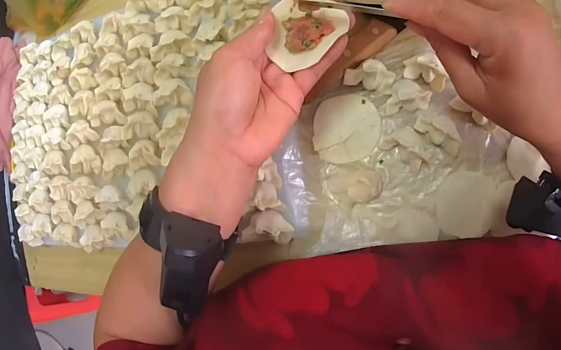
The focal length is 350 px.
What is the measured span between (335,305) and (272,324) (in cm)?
4.4

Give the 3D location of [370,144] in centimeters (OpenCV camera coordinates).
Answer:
(8.8, -3.0, 33.3)

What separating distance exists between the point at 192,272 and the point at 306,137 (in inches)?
7.34

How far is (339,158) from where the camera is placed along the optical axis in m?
0.338

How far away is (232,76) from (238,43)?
0.028 m

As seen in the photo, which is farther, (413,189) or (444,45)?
(413,189)

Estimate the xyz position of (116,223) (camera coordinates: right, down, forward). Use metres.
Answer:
(-0.186, 0.060, 0.362)

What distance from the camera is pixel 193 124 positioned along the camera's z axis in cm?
22.7

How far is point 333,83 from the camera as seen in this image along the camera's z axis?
0.329 metres

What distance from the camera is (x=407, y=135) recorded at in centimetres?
30.4

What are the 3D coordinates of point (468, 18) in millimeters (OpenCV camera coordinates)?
(97, -81, 149)

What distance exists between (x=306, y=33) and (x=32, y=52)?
17.47 inches

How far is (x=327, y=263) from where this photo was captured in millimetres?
255

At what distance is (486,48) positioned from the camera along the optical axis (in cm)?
14.7

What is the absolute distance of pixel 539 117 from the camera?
0.156m

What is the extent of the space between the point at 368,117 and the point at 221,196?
0.168 meters

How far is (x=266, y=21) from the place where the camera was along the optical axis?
0.787 feet

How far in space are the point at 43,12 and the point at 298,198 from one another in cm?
49.4

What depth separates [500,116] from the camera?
0.574 ft
